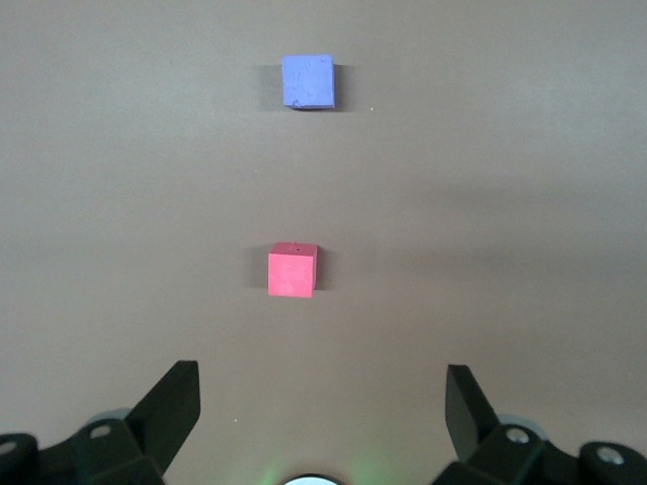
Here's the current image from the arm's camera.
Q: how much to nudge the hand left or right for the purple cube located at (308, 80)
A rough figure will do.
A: Left by 0.04 metres.
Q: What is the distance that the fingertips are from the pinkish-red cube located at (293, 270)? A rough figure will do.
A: 0.41 metres.
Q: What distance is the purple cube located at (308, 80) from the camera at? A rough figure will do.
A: 0.51 metres.
